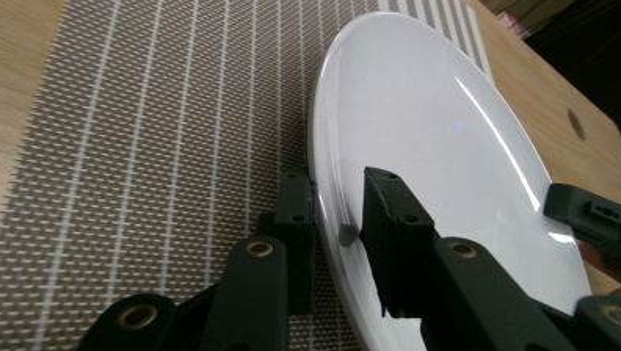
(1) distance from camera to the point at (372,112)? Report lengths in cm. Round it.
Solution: 16 centimetres.
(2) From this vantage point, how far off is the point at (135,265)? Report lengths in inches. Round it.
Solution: 4 inches.
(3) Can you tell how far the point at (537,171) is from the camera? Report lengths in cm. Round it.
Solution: 22 centimetres.
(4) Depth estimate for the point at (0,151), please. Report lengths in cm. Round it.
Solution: 8 centimetres.
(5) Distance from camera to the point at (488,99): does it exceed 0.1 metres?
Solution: Yes.
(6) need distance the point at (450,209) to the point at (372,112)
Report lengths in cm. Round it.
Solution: 7 centimetres.
